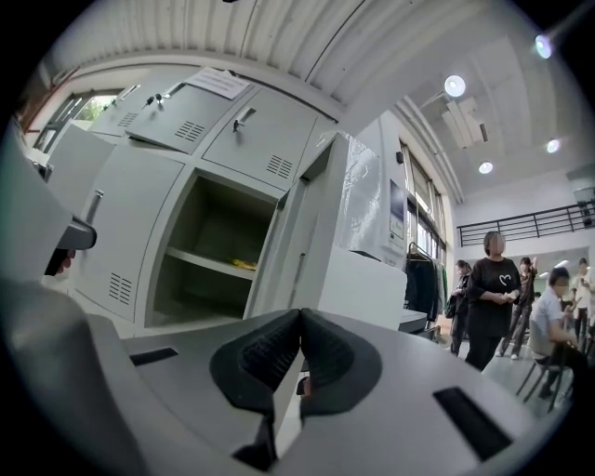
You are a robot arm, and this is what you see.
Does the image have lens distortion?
Yes, it has strong fisheye distortion with dark, rounded corners.
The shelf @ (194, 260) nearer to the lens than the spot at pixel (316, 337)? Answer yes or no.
No.
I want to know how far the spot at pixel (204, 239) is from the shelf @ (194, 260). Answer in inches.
14.2
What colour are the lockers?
Light grey
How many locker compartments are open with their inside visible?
One
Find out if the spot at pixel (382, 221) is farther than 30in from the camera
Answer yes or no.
Yes.
